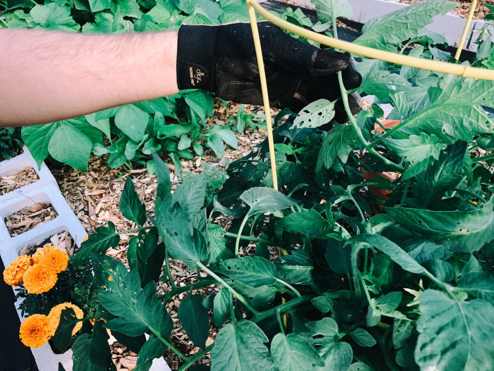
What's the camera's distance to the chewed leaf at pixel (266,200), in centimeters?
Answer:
50.7 cm
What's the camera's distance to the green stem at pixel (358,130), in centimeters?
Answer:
48.5 cm
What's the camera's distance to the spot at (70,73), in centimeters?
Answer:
75.1 cm
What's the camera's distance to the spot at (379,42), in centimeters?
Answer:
50.7 cm
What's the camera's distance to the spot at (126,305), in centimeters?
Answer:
45.3 cm
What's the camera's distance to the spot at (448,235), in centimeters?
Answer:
40.2 cm
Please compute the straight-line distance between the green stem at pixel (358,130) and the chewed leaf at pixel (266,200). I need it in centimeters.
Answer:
12.1 cm
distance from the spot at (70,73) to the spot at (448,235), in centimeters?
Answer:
61.3 cm
